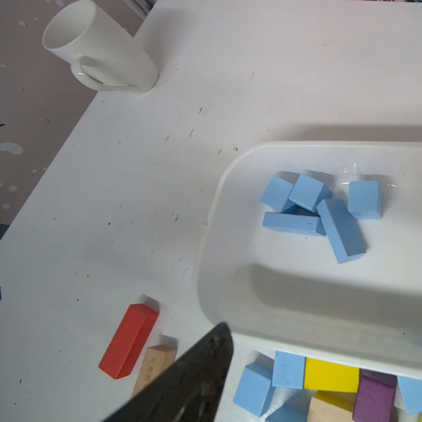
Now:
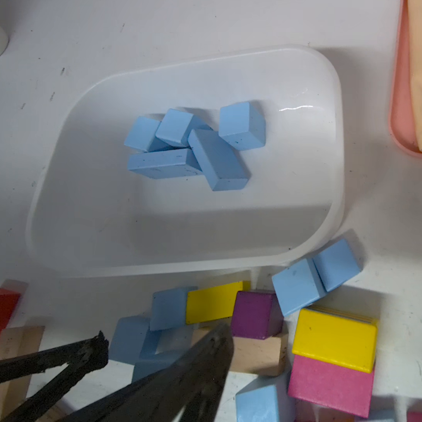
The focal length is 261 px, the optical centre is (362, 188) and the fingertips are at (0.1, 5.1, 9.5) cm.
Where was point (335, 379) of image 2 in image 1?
out of view
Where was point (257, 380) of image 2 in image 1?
out of view
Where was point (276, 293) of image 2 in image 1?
[398, 386]
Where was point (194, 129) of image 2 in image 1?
[324, 199]
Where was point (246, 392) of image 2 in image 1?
out of view
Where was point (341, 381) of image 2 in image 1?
out of view
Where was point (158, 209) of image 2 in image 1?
[274, 261]
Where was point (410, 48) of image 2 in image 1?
out of view
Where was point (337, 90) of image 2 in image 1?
out of view
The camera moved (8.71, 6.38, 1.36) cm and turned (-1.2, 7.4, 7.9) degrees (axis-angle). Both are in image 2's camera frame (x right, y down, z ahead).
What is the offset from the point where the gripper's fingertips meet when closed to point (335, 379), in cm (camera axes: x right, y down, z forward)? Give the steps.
Same point in image 1: out of view, so can't triangulate
Depth ~ 18.6 cm
Right of the camera ~ -1.9 cm
Down from the camera ~ 12.7 cm
Offset = (right, down, depth) - fingertips = (-1.9, 12.7, 18.6) - (0.1, 5.1, 9.5) = (-2.0, 7.6, 9.1) cm
Between the fingers? no
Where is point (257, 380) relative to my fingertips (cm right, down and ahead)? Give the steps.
Same point in image 1: out of view, so can't triangulate
Depth ~ 19.3 cm
Right of the camera ~ -7.8 cm
Down from the camera ~ 13.3 cm
Offset = (right, down, depth) - fingertips = (-7.8, 13.3, 19.3) - (0.1, 5.1, 9.5) = (-7.9, 8.2, 9.8) cm
Between the fingers? no
